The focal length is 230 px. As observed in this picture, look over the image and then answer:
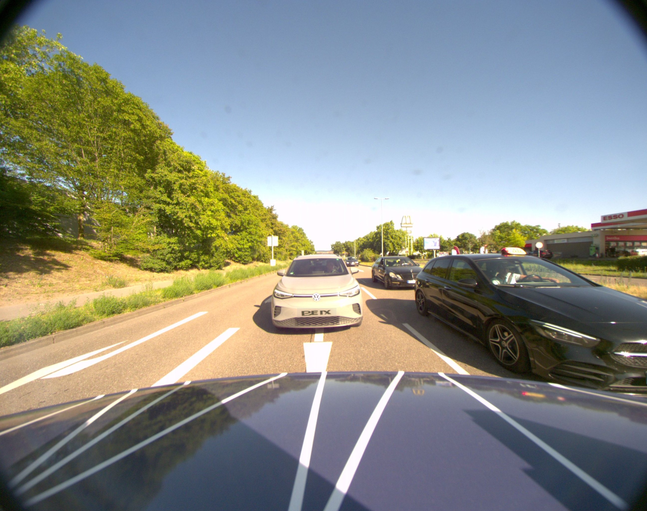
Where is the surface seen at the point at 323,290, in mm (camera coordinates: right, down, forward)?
(-35, 648, 4562)

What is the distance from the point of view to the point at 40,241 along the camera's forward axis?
11.0 metres

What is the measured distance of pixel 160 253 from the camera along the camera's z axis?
1410cm

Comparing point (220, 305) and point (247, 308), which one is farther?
point (220, 305)

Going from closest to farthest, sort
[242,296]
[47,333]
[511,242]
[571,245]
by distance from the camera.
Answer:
[47,333]
[242,296]
[511,242]
[571,245]

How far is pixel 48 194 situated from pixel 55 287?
211 inches

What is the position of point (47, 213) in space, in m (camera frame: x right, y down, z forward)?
(-12.62, -2.01, 10.33)

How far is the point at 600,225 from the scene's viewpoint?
34.1 meters

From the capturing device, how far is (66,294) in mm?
8788

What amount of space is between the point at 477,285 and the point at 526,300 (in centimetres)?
126

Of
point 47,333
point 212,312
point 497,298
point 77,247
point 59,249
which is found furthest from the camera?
point 77,247

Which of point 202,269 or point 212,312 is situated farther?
point 202,269

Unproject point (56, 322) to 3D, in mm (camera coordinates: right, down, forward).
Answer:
(-5778, 1382, 4888)

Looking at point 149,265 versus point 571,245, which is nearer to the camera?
point 149,265

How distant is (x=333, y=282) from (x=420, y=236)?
265 ft

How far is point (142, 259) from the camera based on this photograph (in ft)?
45.1

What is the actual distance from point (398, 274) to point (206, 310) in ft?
24.9

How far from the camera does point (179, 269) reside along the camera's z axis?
17220mm

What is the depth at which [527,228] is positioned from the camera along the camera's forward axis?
204 ft

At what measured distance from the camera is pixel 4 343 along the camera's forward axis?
385 centimetres

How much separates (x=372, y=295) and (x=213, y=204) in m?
13.8

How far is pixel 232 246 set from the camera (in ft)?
72.1

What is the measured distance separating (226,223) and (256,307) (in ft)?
54.8
